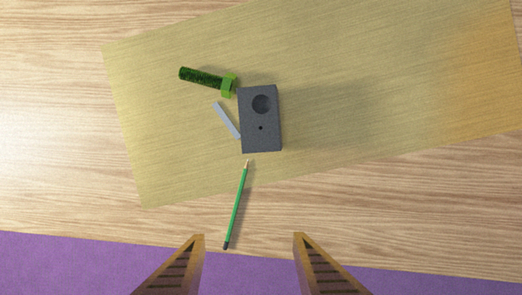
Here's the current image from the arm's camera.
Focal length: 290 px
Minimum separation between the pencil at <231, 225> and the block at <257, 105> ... 12 mm
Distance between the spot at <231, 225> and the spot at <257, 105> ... 184 mm
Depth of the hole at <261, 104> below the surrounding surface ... 8 mm
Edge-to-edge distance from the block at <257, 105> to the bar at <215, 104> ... 9 mm
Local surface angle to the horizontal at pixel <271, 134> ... 0 degrees
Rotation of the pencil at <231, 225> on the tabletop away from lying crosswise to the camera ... 75 degrees
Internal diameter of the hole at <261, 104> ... 25 mm
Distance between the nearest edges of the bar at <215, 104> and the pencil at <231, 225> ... 32 mm
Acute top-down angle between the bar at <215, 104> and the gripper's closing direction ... 55 degrees
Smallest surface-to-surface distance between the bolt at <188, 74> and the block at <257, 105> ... 13 mm
